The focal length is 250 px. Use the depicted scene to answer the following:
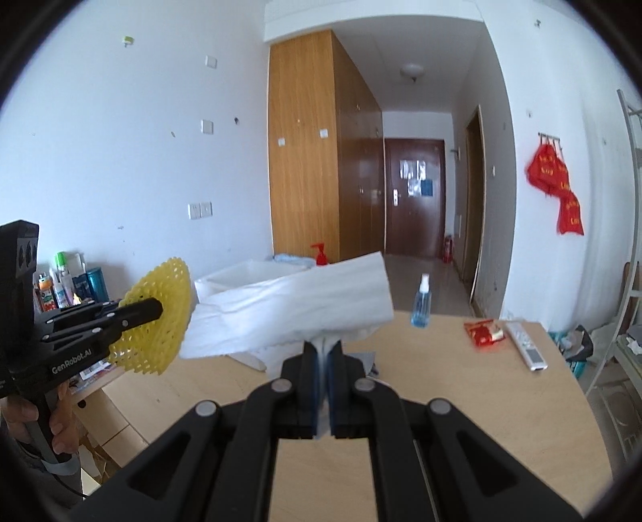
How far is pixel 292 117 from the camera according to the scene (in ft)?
5.418

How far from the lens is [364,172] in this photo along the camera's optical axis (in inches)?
98.00

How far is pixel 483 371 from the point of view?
1.231 feet

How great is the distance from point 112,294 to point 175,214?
545mm

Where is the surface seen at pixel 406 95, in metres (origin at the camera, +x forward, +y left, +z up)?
(2.685, -1.204, 2.536)

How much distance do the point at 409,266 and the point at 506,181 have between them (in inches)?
91.89

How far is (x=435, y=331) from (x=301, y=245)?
1543mm

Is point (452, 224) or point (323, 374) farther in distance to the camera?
point (452, 224)

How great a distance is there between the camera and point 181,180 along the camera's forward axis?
44.33 inches

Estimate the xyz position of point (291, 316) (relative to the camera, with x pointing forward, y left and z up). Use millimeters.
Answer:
(109, 14, -19)

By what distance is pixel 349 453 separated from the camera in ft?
0.855

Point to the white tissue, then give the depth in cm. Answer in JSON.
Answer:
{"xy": [297, 305], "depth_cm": 11.3}

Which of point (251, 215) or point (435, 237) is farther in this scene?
point (435, 237)

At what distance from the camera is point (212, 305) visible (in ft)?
0.447

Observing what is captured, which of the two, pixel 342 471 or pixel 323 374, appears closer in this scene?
pixel 323 374

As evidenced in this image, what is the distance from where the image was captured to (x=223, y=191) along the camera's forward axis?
1.445 m

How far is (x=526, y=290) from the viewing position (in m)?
1.286

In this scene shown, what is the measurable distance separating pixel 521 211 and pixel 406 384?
1.515 metres
